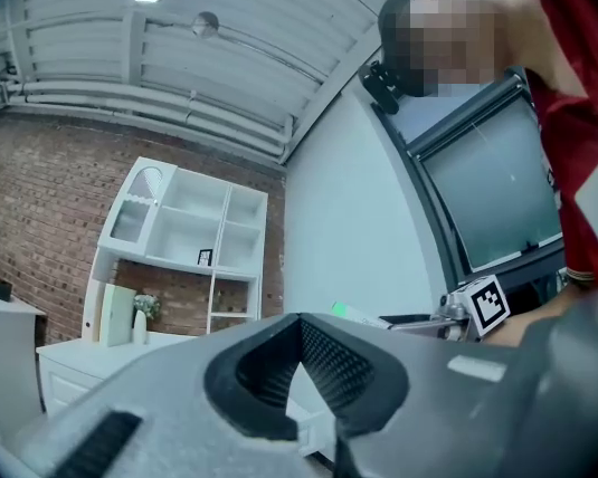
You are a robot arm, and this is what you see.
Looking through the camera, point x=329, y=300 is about 95 centimeters away.
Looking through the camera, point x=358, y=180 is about 93 centimeters away.
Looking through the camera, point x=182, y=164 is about 128 centimeters away.
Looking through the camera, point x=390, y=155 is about 80 centimeters away.
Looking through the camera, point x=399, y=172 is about 76 centimeters away.
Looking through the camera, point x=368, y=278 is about 77 centimeters away.
